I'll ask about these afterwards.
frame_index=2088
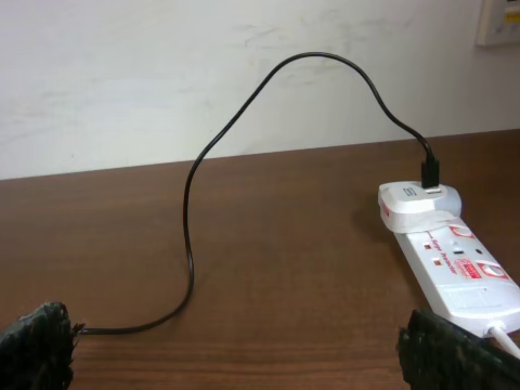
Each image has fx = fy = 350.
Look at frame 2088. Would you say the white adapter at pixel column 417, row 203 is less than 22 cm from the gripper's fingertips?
No
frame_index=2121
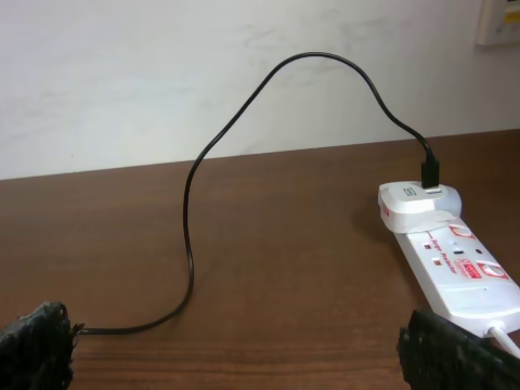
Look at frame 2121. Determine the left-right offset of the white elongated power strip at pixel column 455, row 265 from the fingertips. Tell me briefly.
Something like 18.2 cm right.
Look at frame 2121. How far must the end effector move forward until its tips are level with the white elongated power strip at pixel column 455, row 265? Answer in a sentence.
That'd be 17.5 cm.
